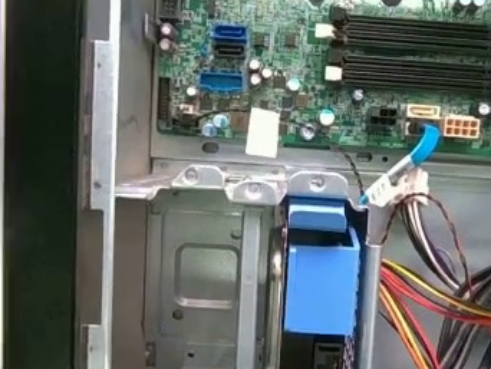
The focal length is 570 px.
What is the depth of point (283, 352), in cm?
17.6
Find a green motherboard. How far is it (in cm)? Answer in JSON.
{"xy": [338, 15], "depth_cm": 28.9}
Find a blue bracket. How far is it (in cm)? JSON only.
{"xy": [322, 240], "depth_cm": 17.0}
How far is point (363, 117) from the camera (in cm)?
30.6
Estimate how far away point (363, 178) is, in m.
0.319
